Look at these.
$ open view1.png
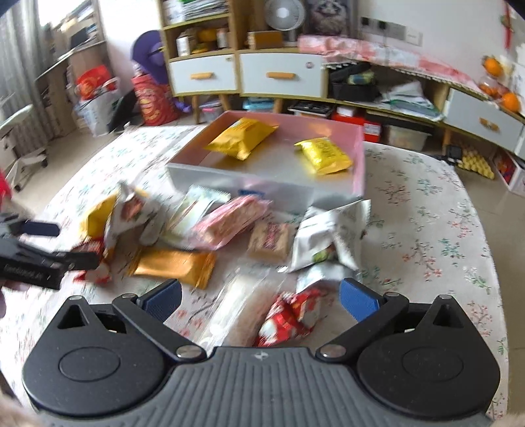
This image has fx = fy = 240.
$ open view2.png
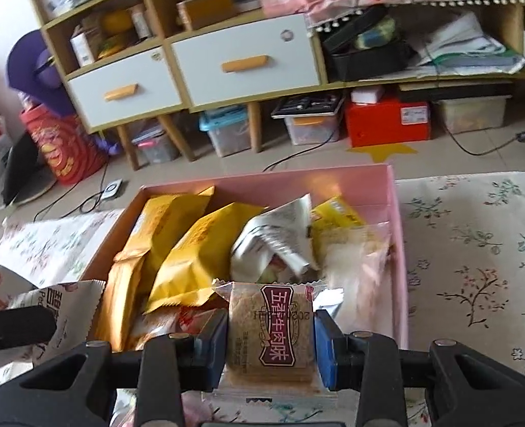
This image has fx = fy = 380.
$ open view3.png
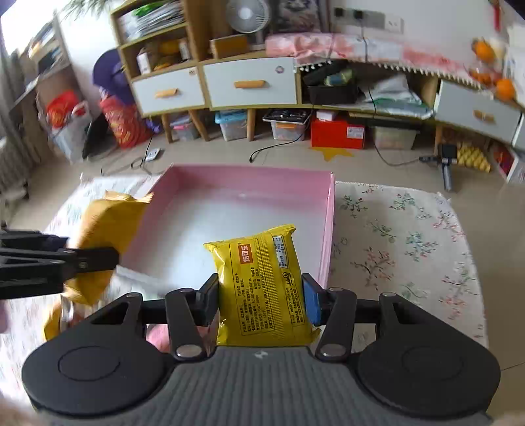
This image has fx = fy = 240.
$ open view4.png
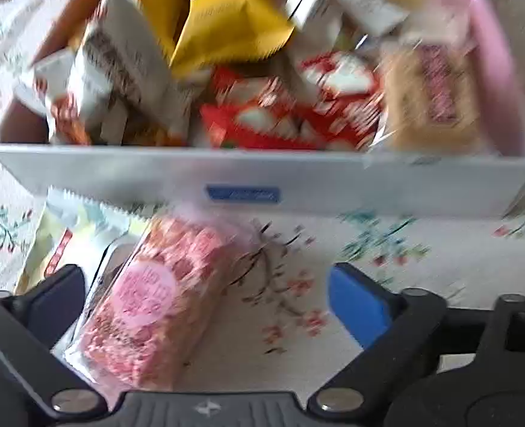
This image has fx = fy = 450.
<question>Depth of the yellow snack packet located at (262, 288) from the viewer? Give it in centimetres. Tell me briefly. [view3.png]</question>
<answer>Somewhere near 12.1 centimetres.</answer>
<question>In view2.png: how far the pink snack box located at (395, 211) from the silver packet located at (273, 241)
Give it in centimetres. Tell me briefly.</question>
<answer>Just about 9.5 centimetres.</answer>
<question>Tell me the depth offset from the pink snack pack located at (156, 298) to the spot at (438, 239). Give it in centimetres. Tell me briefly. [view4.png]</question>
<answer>Just about 3.3 centimetres.</answer>
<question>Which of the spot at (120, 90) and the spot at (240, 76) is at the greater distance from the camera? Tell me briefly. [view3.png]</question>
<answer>the spot at (120, 90)</answer>
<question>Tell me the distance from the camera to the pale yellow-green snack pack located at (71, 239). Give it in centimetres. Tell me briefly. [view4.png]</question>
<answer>18.6 centimetres.</answer>
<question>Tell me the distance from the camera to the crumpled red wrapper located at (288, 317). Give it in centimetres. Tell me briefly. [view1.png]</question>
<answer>It's roughly 17.5 centimetres from the lens.</answer>
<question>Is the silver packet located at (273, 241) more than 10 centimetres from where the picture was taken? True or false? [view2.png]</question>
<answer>true</answer>
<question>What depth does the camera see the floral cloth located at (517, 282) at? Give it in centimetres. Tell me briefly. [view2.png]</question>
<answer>Roughly 23.2 centimetres.</answer>
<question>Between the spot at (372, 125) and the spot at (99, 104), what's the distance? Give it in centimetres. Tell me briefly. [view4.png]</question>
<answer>~11.6 centimetres</answer>
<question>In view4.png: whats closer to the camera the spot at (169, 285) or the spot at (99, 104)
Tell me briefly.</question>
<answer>It looks like the spot at (169, 285) is nearer.</answer>
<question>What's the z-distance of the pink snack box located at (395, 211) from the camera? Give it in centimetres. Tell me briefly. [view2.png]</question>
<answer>Looks like 26.8 centimetres.</answer>
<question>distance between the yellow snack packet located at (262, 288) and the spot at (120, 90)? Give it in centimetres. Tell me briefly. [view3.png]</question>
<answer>roughly 133.4 centimetres</answer>
